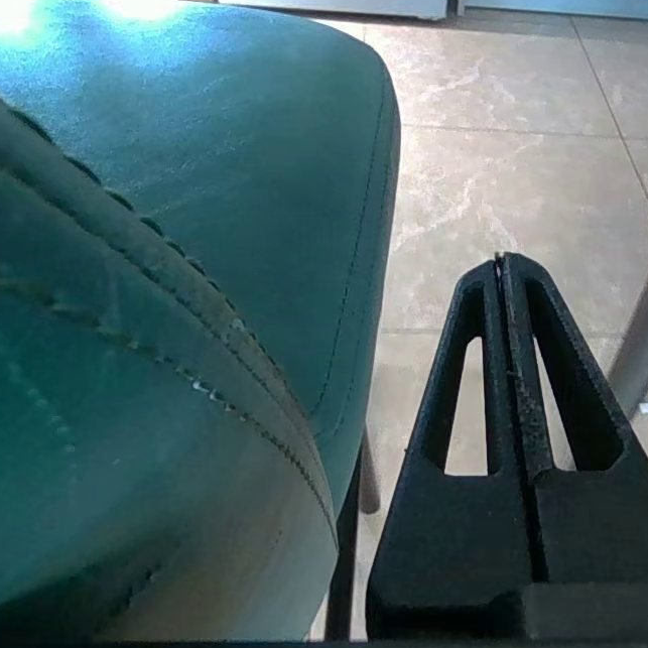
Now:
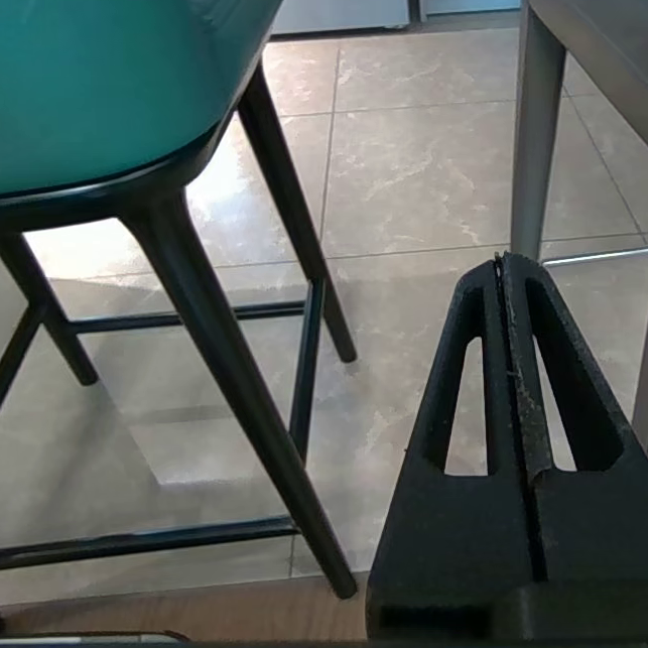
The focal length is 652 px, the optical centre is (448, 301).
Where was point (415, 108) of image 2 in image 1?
[451, 130]
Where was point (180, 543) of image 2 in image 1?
out of view
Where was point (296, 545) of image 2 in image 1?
out of view
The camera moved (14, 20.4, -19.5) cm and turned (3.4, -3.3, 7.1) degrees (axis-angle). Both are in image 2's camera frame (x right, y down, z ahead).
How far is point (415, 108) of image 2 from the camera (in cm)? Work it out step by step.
Match in image 1: (451, 130)
Lens distortion: small
With the camera's turn undone = (451, 130) rotated by (-3.4, 3.3, -7.1) degrees = (470, 169)
Disparity in y = 169 − 108 = 61 px
Pixels from centre = 169 − 301 = -132 px
Depth = (focal length × move down − pixels from centre × move ahead) ÷ disparity = (652 × 20.4 − (-132) × (-19.5)) ÷ 61 = (13300.8 − 2574) ÷ 61 = 10726.8 ÷ 61 = 175.8 cm
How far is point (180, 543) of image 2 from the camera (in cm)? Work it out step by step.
Match in image 1: out of view, so can't triangulate
Depth by eye ≈ 69.7 cm
